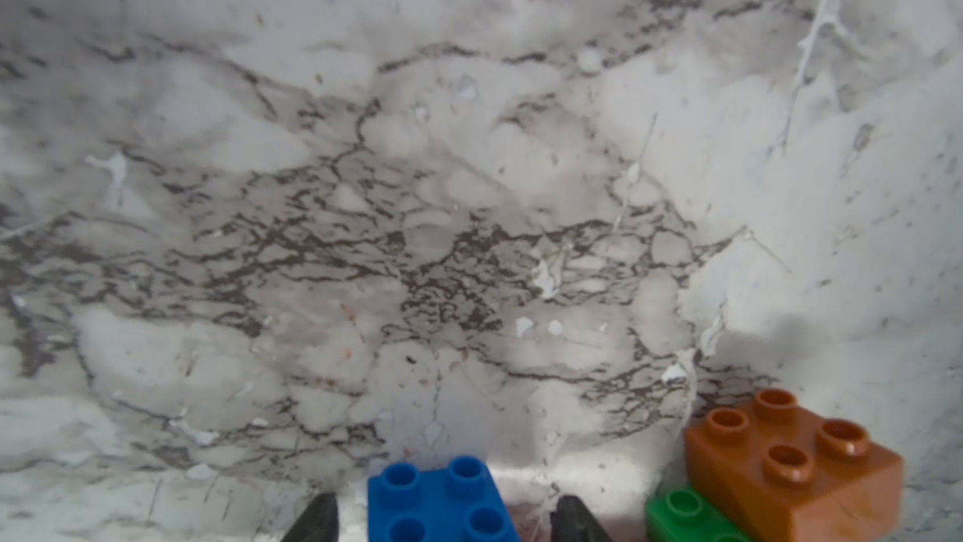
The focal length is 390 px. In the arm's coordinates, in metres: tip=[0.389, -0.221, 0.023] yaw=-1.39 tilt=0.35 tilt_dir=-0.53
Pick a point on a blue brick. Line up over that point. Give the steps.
Blue brick: pixel (441, 536)
Where the gripper would land: (443, 510)
Gap right in the picture ≈ -0.004 m
Gap up in the picture ≈ 0.006 m (measured in the arm's xy plane; from this camera angle, the point appears below the landing spot)
Picture right, in the arm's axes = (cos(yaw), sin(yaw)) = (cos(-1.39), sin(-1.39)) = (0.180, -0.984)
Picture up, in the arm's axes = (-sin(yaw), cos(yaw)) = (0.984, 0.180)
Move = gap right * picture right + gap up * picture up = -0.004 * (0.180, -0.984) + 0.006 * (0.984, 0.180) = (0.005, 0.005) m
New position = tip + move = (0.389, -0.221) + (0.005, 0.005) = (0.394, -0.216) m
Distance to move = sqrt(0.005^2 + 0.005^2) = 0.007 m
Lined up already (within 0.02 m)? 0.007 < 0.02, so yes
